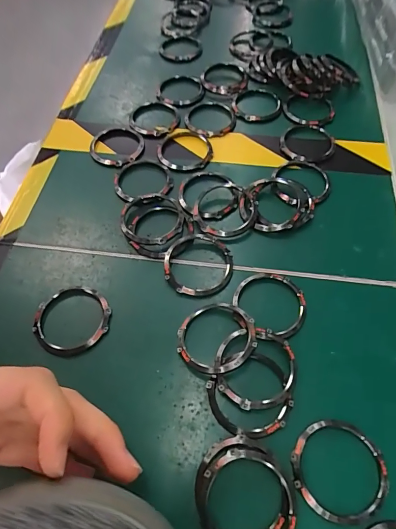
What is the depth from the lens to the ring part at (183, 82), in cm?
36.8
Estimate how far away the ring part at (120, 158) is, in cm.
32.7
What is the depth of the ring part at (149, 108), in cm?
34.4
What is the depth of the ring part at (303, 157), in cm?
32.1
